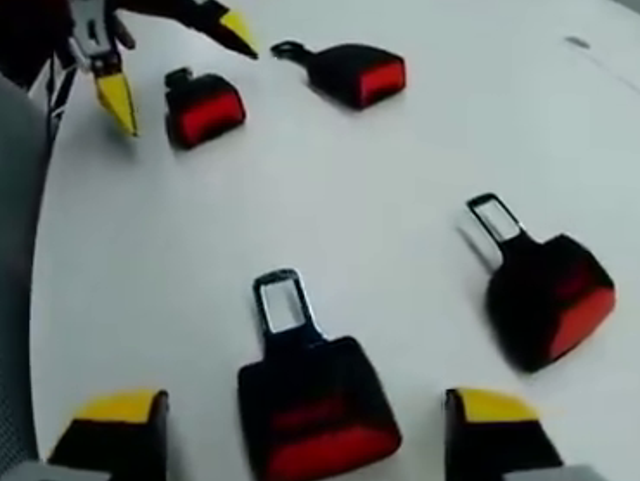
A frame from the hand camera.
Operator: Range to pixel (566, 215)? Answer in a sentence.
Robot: It's roughly 6.9 inches from the lens.
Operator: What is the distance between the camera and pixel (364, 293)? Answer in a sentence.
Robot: It's roughly 6.3 inches from the lens.
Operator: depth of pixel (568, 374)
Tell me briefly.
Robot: 4.9 inches or so.
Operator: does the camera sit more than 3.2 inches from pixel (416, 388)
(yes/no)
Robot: Yes
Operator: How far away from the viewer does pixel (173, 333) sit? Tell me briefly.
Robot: Approximately 6.1 inches.
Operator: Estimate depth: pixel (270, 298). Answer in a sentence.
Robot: I'd estimate 6.3 inches.
